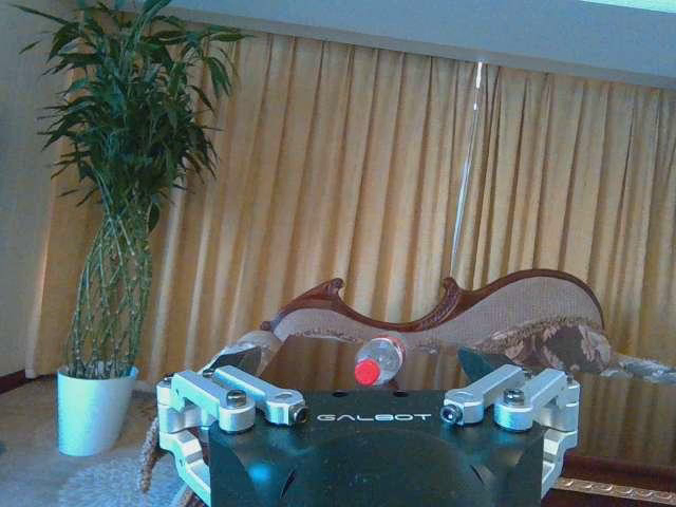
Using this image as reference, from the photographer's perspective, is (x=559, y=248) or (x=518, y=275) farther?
(x=559, y=248)

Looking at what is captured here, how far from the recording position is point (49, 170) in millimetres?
2437

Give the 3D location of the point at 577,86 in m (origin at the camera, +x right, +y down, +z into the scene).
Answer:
(1.535, -1.122, 2.667)

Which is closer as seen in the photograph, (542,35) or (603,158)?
(542,35)

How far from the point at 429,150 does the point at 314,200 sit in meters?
0.788

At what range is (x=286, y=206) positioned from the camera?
2.591m

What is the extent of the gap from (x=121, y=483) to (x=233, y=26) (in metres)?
2.515

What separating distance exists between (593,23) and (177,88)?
79.79 inches

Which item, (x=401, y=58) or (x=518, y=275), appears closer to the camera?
(x=518, y=275)

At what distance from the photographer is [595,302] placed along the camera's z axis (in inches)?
82.15

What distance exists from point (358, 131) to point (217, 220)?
1042mm

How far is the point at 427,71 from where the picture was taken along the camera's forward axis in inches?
103.22

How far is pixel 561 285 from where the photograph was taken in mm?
2063

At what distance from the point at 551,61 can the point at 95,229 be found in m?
2.948

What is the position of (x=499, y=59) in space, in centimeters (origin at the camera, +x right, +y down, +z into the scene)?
(98.5, -123.7, 255.5)

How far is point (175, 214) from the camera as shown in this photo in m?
2.566

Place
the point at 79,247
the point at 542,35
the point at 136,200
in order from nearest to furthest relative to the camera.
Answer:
the point at 136,200 < the point at 542,35 < the point at 79,247

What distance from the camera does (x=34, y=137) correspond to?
232.0cm

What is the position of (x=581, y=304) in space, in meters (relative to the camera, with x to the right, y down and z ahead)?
(1.183, 0.222, 2.024)

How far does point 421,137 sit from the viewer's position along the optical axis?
8.574ft

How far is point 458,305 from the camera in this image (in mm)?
2087

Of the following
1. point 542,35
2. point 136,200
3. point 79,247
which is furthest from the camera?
point 79,247

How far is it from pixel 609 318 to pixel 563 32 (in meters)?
1.745
